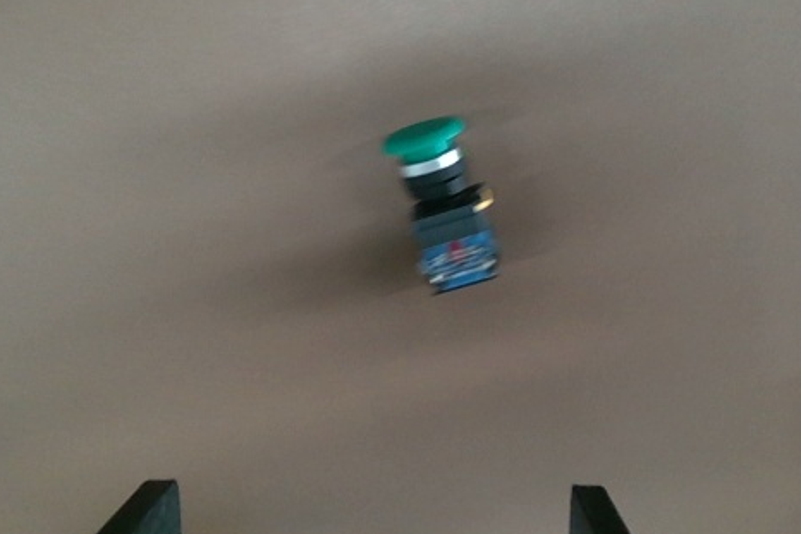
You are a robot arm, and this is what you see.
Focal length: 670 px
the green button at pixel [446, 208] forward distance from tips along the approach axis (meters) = 0.156
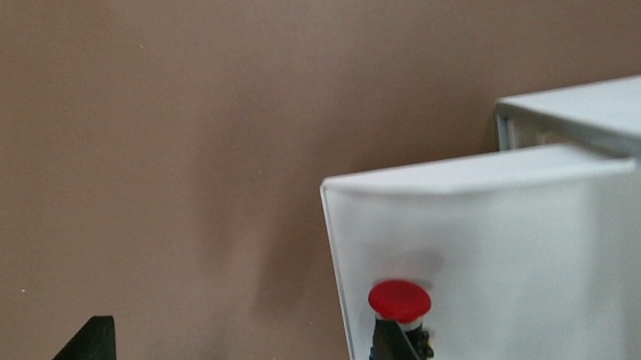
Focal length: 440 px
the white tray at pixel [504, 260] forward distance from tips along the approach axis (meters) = 0.088
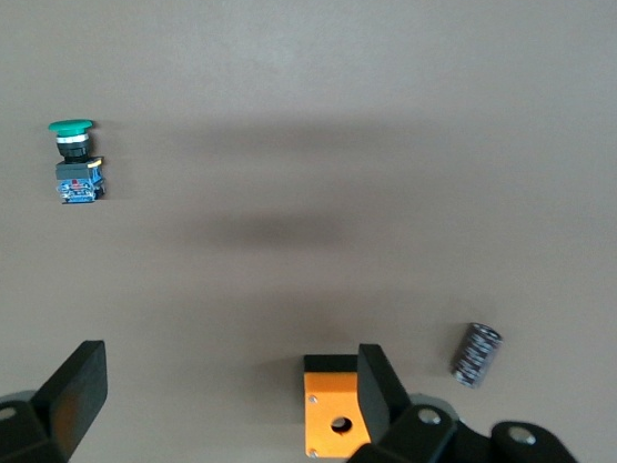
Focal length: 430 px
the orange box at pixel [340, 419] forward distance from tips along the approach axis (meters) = 0.249
